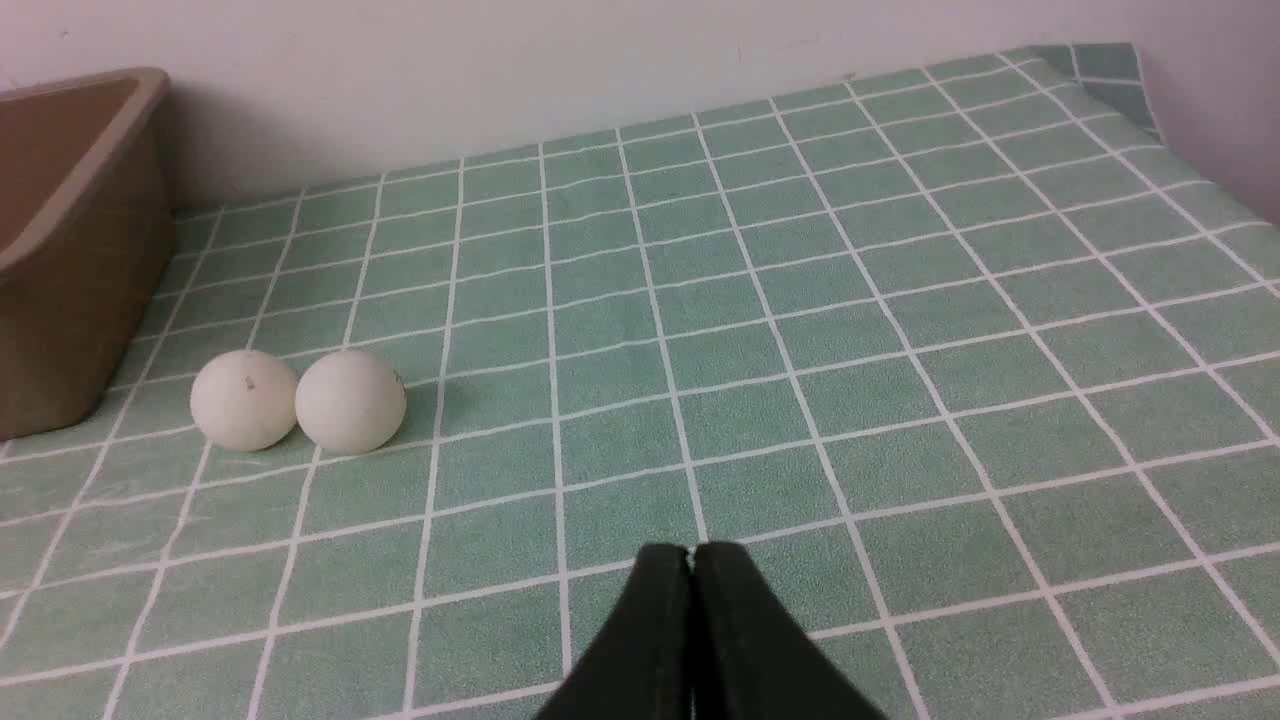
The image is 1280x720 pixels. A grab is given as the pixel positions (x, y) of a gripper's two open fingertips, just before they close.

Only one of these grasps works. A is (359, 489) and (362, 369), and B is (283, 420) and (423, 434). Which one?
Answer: A

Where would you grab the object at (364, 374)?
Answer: [[285, 494], [431, 362]]

